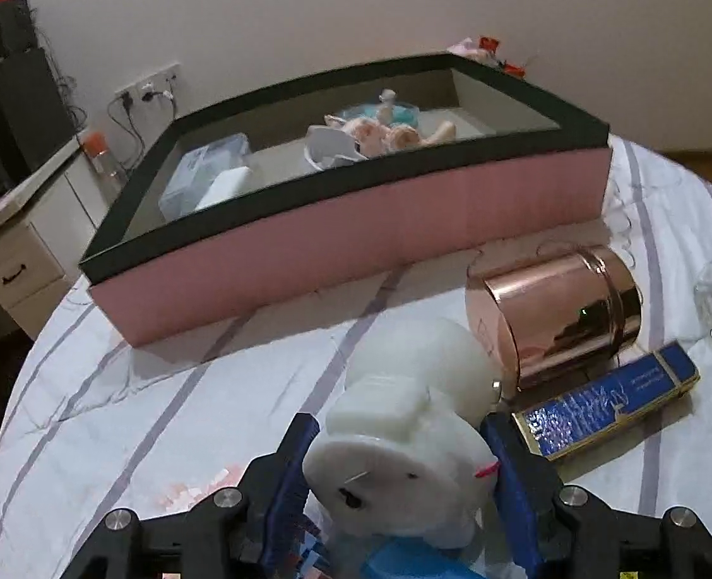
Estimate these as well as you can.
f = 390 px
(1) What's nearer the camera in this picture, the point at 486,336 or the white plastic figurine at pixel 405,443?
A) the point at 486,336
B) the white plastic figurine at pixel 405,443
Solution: B
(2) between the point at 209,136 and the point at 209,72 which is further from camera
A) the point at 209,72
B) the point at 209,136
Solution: A
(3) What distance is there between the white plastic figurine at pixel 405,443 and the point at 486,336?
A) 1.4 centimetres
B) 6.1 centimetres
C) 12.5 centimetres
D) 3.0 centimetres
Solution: B
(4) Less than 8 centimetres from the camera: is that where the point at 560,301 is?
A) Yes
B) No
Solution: B
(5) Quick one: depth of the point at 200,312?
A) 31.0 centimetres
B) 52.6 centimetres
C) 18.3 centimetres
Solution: C
